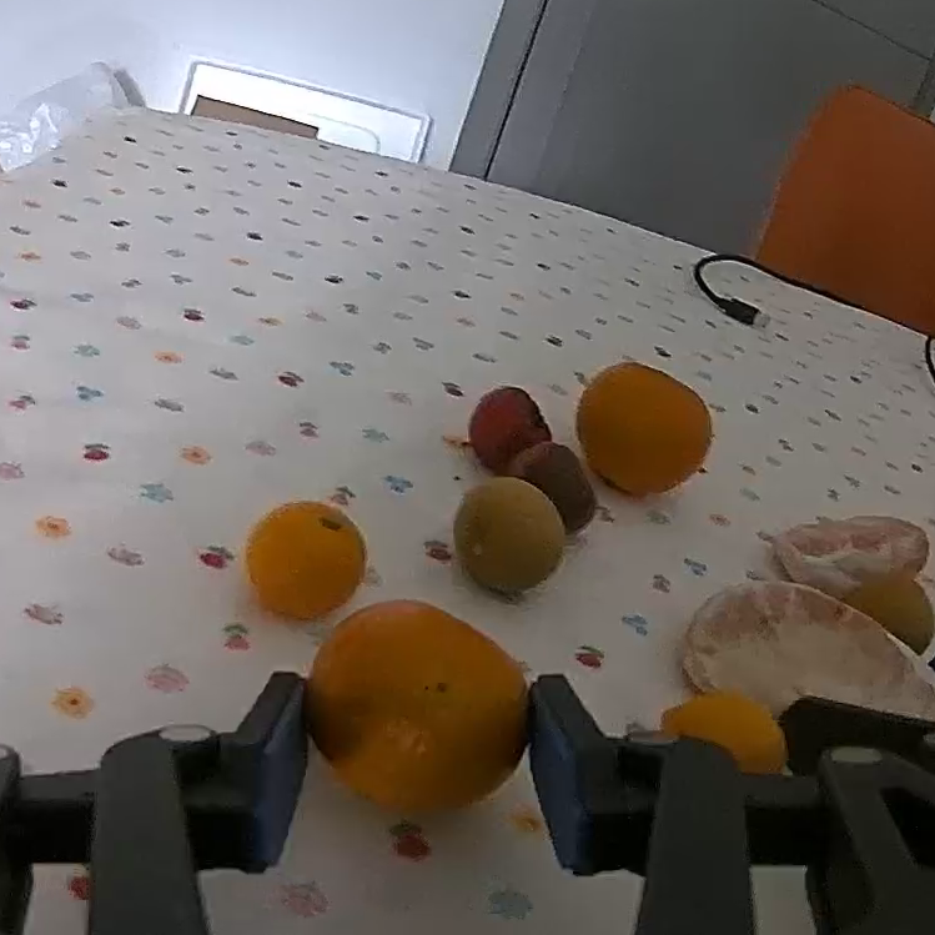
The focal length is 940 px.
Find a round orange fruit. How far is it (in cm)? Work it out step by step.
Location: (418, 719)
Edge pixels: (317, 650), (511, 772)
Size in the image = √((511 − 317)² + (772 − 650)²) = 229 px
Actual size ≈ 3.6 cm
Distance from the camera = focal length × actual size / size in the image = 940 × 3.6 / 229 = 14.8 cm
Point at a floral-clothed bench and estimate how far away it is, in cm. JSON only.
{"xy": [35, 417], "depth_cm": 22.6}
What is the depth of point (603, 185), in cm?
170.0
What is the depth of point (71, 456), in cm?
21.7
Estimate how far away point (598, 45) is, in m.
1.55
